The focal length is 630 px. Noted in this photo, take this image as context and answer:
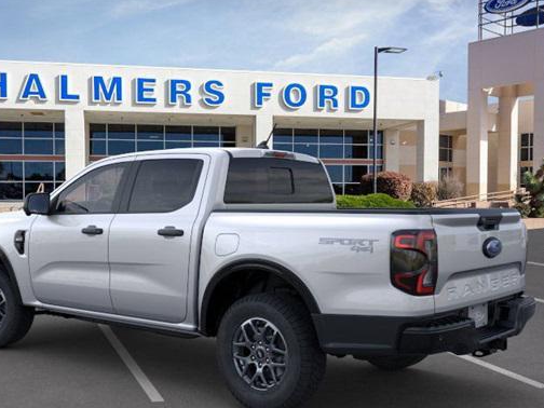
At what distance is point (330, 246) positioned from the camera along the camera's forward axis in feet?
13.5

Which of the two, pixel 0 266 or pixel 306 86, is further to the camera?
pixel 306 86

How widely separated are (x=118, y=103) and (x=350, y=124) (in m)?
13.2

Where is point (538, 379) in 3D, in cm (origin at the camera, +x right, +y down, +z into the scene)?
(226, 149, 548)

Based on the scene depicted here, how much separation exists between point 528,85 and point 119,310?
3672 cm

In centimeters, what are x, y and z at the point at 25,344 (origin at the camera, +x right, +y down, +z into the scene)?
(-255, 145, 646)

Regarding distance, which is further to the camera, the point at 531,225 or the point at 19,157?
the point at 19,157

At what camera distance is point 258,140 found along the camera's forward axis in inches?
1260

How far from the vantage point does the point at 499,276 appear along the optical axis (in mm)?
4611

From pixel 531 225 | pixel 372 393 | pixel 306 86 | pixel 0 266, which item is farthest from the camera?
pixel 306 86

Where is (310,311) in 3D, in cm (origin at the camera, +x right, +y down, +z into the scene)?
(25, 72, 424)

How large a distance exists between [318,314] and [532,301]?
184 centimetres

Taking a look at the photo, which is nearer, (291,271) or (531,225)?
(291,271)

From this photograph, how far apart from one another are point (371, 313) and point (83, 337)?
3.97 m

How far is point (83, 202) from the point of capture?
18.9 ft

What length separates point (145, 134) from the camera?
34658 millimetres

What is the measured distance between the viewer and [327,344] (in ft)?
13.6

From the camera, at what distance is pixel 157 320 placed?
5.04 metres

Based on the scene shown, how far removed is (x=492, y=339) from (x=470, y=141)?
34.0m

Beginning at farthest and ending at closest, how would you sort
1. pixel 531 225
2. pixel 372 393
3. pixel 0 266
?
1. pixel 531 225
2. pixel 0 266
3. pixel 372 393

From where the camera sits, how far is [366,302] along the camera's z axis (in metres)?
4.02

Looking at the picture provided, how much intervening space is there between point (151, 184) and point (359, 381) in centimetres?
243

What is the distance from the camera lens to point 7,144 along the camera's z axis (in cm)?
3316
